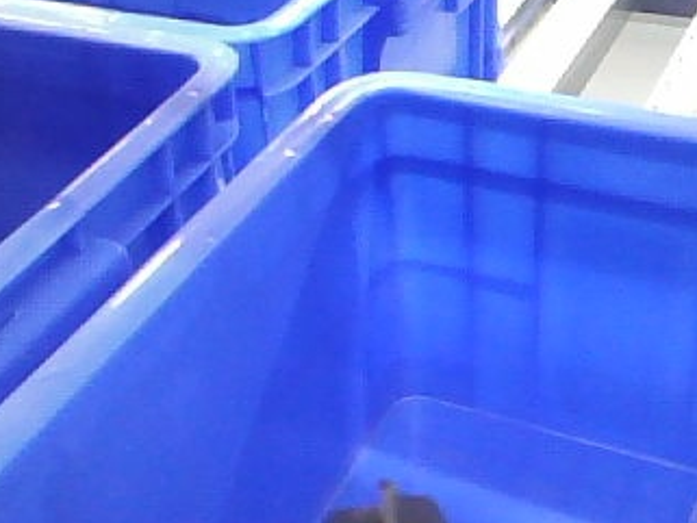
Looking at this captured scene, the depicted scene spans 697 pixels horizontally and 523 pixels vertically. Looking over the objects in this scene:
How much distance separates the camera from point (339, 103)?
1.286 ft

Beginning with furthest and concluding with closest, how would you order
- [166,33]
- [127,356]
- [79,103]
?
[79,103] → [166,33] → [127,356]

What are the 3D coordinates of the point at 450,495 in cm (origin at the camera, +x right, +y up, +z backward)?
(4.2, -9.7, -44.1)

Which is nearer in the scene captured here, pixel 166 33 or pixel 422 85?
pixel 422 85

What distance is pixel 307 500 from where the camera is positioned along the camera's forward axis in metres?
0.426

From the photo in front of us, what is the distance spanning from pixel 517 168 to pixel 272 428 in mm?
131

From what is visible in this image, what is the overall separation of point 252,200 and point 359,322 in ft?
0.359

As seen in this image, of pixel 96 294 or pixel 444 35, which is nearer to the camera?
pixel 96 294

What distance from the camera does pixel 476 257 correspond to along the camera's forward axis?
426 millimetres

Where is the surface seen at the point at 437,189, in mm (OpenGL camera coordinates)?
(35, 28, -416)

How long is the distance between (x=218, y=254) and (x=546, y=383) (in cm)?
18.0

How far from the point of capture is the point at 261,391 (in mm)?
372

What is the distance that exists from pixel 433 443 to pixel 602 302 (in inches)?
4.04

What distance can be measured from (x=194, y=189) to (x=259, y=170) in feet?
0.204

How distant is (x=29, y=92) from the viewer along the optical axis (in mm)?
490

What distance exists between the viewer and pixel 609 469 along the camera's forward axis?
1.456 ft

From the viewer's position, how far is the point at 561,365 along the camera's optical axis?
438 mm

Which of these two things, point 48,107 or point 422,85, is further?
point 48,107

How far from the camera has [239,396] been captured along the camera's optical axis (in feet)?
1.173

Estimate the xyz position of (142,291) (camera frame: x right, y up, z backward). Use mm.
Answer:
(-59, -9, -308)

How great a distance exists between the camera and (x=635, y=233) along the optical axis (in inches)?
15.19

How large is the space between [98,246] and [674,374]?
22.3 cm

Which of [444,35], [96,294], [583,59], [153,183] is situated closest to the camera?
[96,294]
